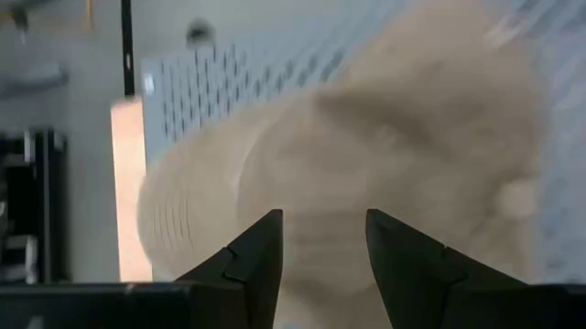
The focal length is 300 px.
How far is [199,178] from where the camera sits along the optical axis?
0.216 m

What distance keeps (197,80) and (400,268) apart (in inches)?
7.43

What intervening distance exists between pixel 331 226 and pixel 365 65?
9.8cm

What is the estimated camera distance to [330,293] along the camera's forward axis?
0.156 m

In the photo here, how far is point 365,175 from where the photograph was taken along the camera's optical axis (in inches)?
6.76

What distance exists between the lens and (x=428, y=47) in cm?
16.5

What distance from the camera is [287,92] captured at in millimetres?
197

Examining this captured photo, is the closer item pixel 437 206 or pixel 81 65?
pixel 437 206

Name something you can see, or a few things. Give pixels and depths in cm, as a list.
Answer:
- hat (366,146): 17.4 cm

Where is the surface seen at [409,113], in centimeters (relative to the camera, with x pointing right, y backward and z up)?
(6.5, -16.7, 3.0)

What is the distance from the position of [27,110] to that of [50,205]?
69.4cm

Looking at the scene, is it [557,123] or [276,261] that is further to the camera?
[557,123]

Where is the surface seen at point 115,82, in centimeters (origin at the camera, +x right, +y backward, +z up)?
(-91.1, -149.3, 43.2)

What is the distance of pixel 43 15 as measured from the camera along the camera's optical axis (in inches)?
66.13

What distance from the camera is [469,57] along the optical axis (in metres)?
0.159

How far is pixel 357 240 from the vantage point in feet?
0.537

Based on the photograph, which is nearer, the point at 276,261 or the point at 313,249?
the point at 276,261

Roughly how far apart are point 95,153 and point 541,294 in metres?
1.846
